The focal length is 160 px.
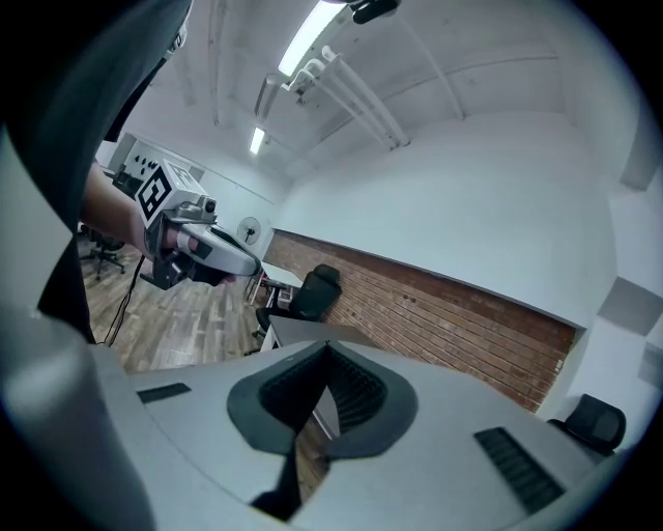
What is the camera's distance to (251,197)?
12.086 feet

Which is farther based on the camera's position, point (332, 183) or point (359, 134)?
point (332, 183)

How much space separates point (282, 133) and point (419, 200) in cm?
288.6

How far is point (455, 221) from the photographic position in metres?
0.85

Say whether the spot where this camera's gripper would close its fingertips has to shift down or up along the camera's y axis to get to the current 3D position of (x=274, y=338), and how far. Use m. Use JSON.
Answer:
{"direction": "down", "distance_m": 0.358}

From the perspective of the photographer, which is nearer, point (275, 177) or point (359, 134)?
point (359, 134)

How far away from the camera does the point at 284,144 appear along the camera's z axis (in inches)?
106.92

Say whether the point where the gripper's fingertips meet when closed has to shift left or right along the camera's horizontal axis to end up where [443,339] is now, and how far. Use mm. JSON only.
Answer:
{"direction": "right", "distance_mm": 716}

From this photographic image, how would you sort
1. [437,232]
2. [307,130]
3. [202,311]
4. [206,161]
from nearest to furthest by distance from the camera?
[437,232], [202,311], [307,130], [206,161]

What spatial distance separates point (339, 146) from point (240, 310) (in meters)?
3.04

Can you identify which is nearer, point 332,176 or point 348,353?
point 348,353

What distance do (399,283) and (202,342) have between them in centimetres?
183.6

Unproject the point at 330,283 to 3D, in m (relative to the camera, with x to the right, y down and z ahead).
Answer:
(0.001, 0.188, 1.691)

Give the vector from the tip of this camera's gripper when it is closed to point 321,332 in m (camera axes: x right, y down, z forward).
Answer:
(-0.054, 0.382, 0.880)

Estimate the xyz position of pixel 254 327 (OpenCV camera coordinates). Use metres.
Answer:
(-0.983, 0.781, 1.824)

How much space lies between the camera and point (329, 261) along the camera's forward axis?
1.93 metres

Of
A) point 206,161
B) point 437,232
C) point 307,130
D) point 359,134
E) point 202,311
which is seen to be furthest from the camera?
point 206,161

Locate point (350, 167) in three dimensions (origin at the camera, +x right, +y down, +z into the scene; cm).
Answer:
(29.3, -146.7, 209.1)

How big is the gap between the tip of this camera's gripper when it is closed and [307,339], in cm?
81.5

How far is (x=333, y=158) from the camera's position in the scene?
8.715ft

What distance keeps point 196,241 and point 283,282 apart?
170.9cm

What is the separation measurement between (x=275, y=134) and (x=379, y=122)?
2.24 metres

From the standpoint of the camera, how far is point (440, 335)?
32.66 inches

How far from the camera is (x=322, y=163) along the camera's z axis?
2942 mm

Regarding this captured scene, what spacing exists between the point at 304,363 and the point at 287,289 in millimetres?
1965

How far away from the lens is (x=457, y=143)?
0.93m

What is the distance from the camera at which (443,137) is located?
3.412 feet
